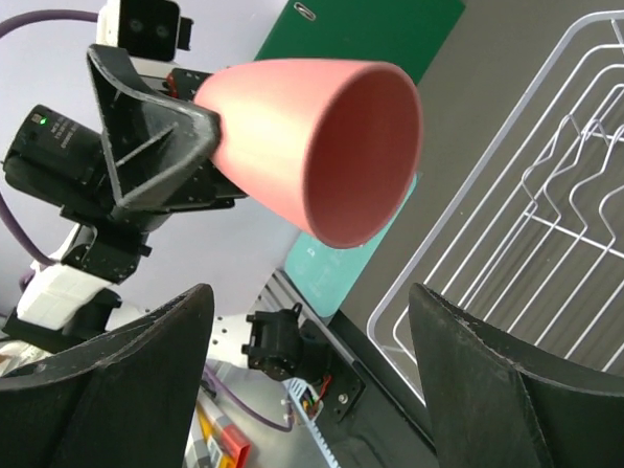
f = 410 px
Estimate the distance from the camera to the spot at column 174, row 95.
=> 279 mm
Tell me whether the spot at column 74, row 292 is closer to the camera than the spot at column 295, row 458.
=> yes
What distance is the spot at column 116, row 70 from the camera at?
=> 230 mm
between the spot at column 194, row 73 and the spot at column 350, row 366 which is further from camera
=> the spot at column 350, row 366
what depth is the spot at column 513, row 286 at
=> 460 mm
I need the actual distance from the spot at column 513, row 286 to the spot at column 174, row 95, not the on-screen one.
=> 401 mm
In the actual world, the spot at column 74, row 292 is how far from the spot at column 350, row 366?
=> 376 mm
